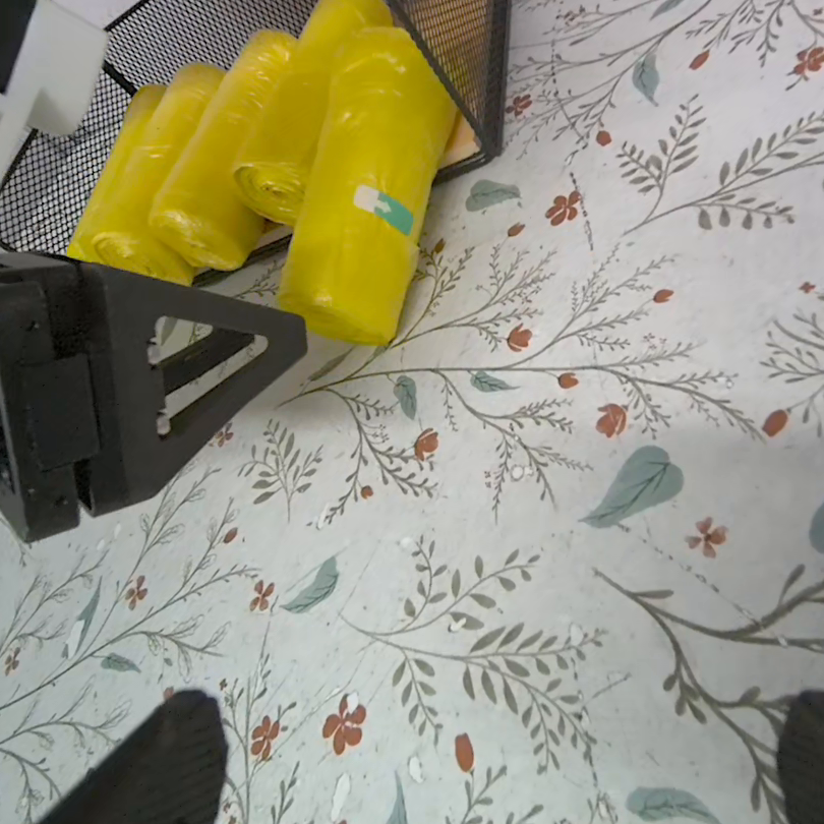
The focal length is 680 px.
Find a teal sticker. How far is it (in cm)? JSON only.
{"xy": [367, 198], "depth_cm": 29.5}
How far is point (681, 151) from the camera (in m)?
0.279
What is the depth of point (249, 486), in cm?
31.2
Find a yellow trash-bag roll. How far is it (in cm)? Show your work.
Location: (388, 122)
Edges: (334, 337), (407, 36)
Span in pixels = √((407 - 334)² + (337 - 36)²) = 310 px
Physical span ≈ 13.5 cm
Distance from the camera = focal length · physical span / span in pixels = 680 · 13.5 / 310 = 29.6 cm
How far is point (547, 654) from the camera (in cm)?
20.6
